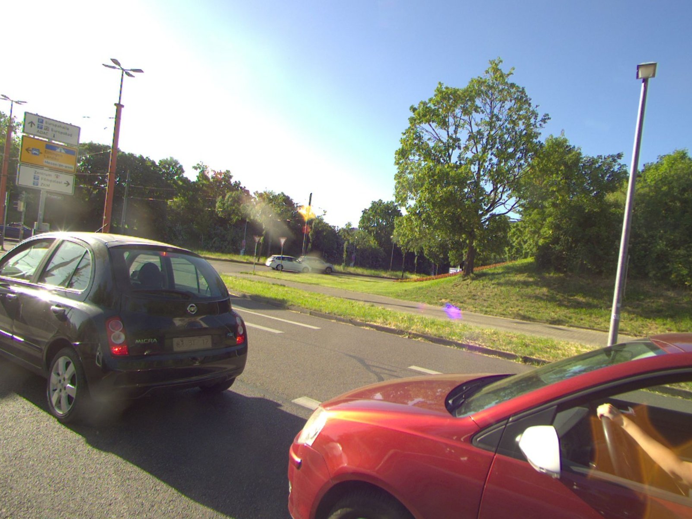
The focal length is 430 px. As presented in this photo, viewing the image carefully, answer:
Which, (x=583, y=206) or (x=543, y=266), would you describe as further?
(x=543, y=266)

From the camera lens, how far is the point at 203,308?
407cm

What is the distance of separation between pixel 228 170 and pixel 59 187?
5954 cm

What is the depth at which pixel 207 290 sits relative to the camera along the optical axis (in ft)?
13.9

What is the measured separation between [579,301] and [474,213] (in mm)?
5652

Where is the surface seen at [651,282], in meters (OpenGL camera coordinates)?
(12.83, -0.93, -17.42)

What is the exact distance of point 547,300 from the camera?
59.1 feet

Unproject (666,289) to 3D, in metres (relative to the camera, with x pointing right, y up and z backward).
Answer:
(13.22, -1.17, -17.09)

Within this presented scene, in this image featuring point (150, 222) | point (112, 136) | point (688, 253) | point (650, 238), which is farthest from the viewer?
point (150, 222)

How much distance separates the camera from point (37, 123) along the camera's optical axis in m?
20.3

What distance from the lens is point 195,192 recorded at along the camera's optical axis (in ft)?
257

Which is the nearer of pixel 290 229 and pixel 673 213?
pixel 673 213

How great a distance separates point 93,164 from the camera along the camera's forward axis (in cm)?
6354

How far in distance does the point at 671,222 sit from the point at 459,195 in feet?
31.1

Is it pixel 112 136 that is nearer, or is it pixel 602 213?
pixel 602 213

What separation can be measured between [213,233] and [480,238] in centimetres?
6185

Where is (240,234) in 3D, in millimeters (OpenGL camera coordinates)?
(-18675, 4247, -76563)

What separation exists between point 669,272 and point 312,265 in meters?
33.7

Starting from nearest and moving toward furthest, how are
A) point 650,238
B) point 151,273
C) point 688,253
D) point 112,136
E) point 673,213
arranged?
point 151,273 < point 688,253 < point 650,238 < point 673,213 < point 112,136

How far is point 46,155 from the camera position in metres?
20.7

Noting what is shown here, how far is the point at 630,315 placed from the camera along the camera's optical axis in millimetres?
15405

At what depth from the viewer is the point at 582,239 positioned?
1966 centimetres

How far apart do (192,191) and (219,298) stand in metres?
79.2
